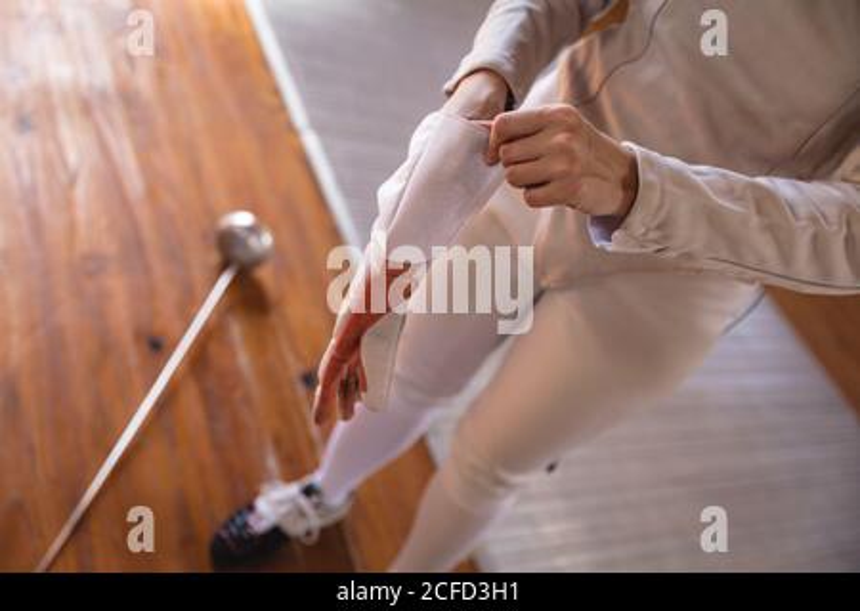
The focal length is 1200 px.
Grasp planning: width of the black sneaker at pixel x=274, y=522? [m] Something like 0.09m.
Which of these two is the bigger thing: the jacket cuff at pixel x=639, y=214, the black sneaker at pixel x=274, y=522? The black sneaker is physically larger.
If I drew a straight line from the black sneaker at pixel x=274, y=522 to the jacket cuff at pixel x=639, y=214, how long would it be? [m] Looks like 0.95m.
